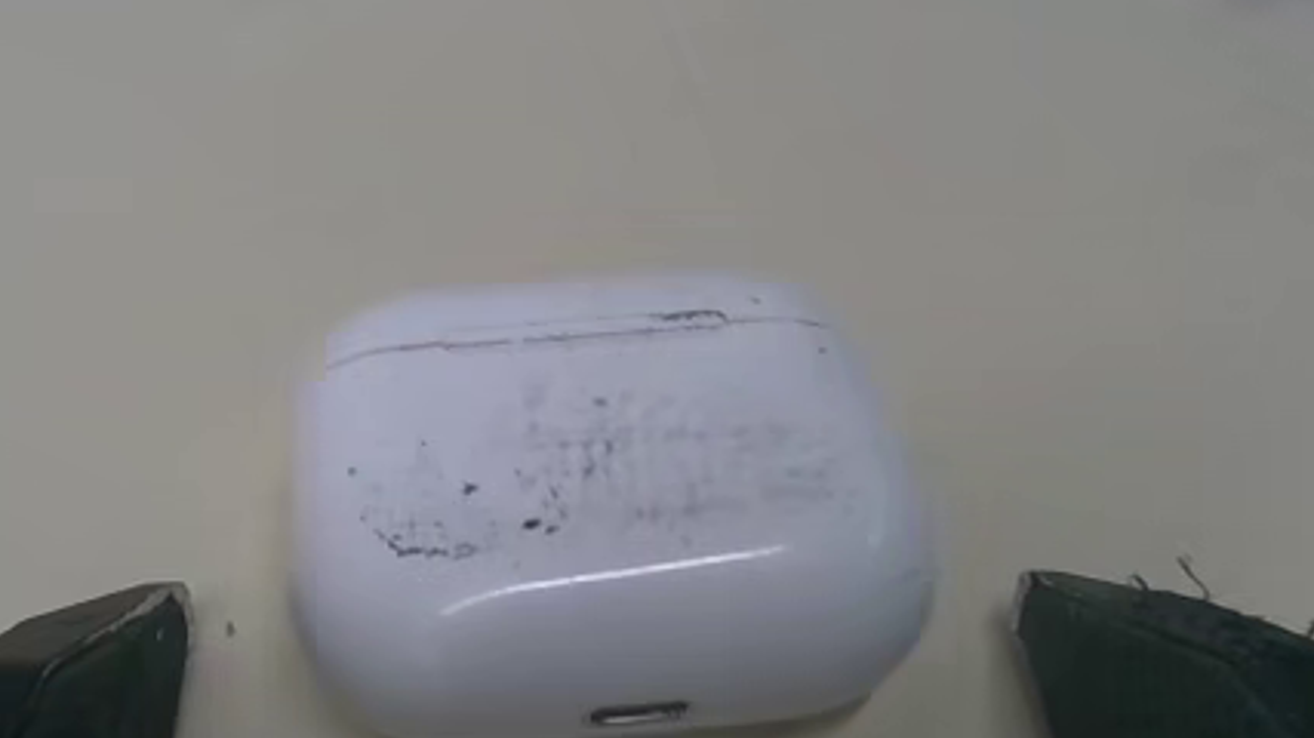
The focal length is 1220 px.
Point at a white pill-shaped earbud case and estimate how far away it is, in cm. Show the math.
Pixel: (607, 508)
Endpoints: (297, 531), (914, 487)
Apparent size = √((914 − 297)² + (531 − 487)²) = 619 px
Real size ≈ 4.7 cm
Distance = focal length × real size / apparent size = 1220 × 4.7 / 619 = 9.3 cm
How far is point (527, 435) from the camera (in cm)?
9.2
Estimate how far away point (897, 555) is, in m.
0.089
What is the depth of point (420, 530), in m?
0.088
